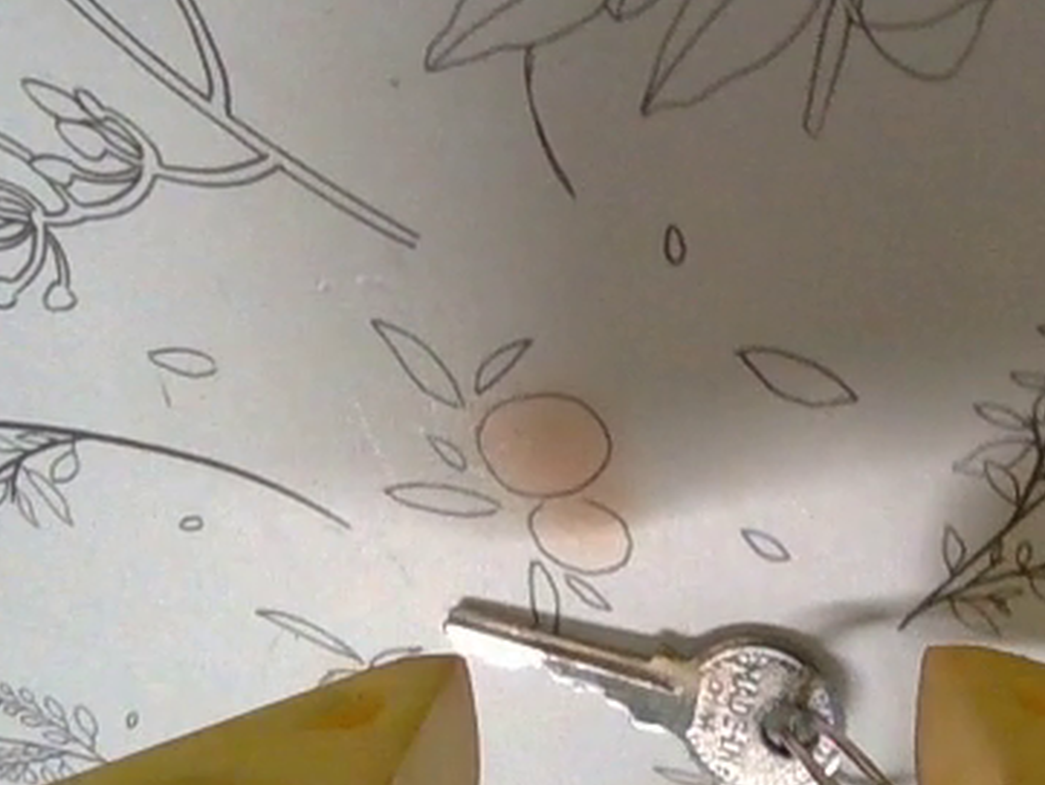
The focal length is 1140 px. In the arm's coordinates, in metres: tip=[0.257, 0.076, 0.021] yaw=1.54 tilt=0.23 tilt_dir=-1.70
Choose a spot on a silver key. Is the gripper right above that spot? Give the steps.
Silver key: at (644, 676)
Going straight down, the gripper lands at: (726, 604)
Offset right in the image ≈ -0.008 m
Offset up in the image ≈ -0.010 m
Image right, in the arm's axes = (cos(yaw), sin(yaw)) = (cos(1.54), sin(1.54)) = (0.031, 1.000)
Image up, in the arm's axes = (-sin(yaw), cos(yaw)) = (-1.000, 0.031)
Move = offset right × image right + offset up × image up = -0.008 × (0.031, 1.000) + (-0.010) × (-1.000, 0.031) = (0.010, -0.008) m
New position = tip + move = (0.257, 0.076) + (0.010, -0.008) = (0.267, 0.068) m
Length of the move = √(0.010² + (-0.008)²) = 0.013 m
Lined up (within 0.02 m)? 0.013 < 0.02, so yes
